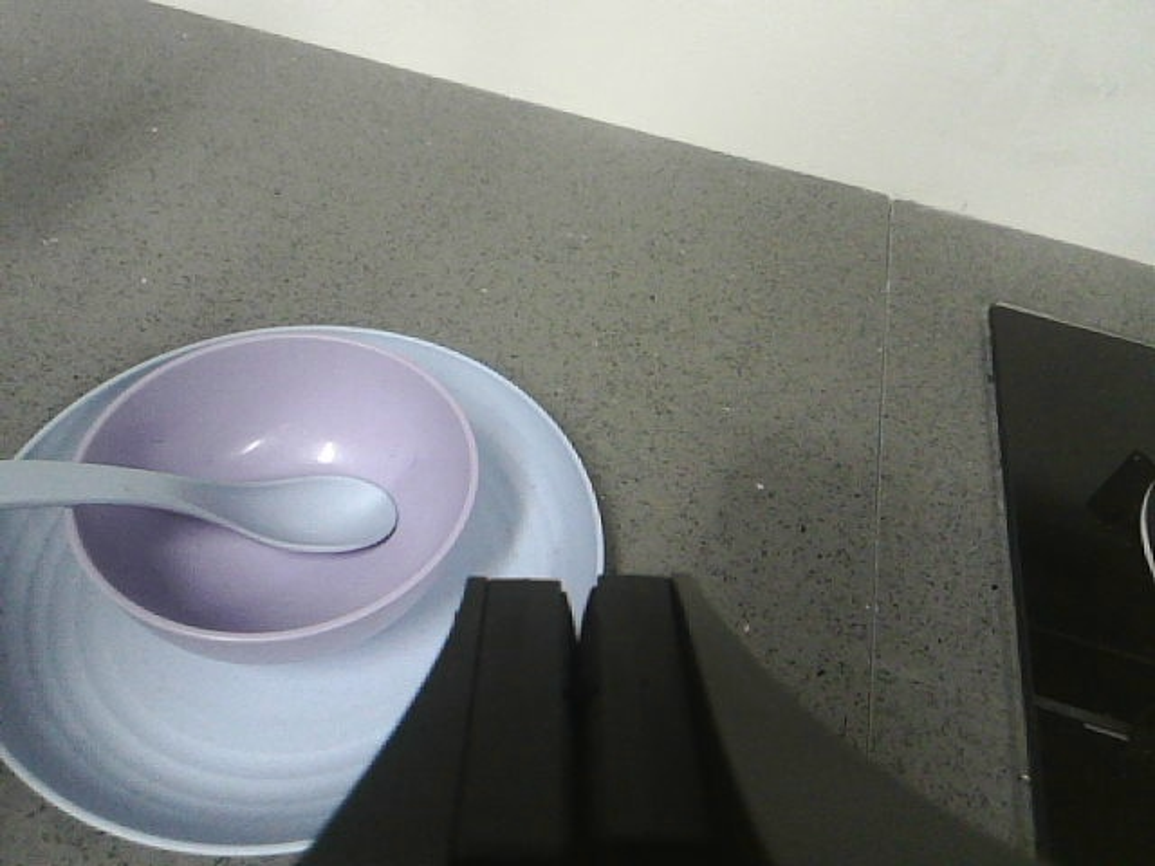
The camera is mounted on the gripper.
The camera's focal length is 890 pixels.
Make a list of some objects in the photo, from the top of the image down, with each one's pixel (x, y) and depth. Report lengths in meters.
purple bowl: [266, 406], 0.355 m
light blue spoon: [329, 513], 0.350 m
light blue plate: [134, 735], 0.289 m
black stove: [1076, 814], 0.319 m

